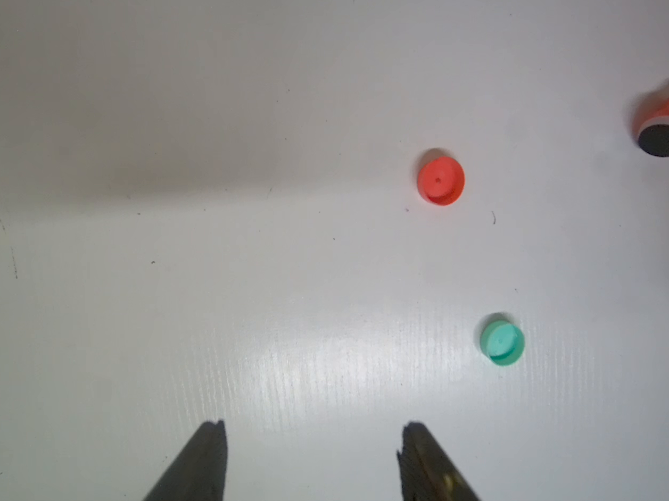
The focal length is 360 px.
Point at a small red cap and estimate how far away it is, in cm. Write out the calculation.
Position in the image: (441, 175)
Edge pixels: (417, 181), (464, 181)
Span in the image = 464 - 417 = 47 px
Physical span ≈ 2.8 cm
Distance from the camera = focal length * physical span / span in the image = 360 * 2.8 / 47 = 21.4 cm
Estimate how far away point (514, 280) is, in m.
0.228
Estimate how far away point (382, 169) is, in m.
0.207
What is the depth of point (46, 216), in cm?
18.7
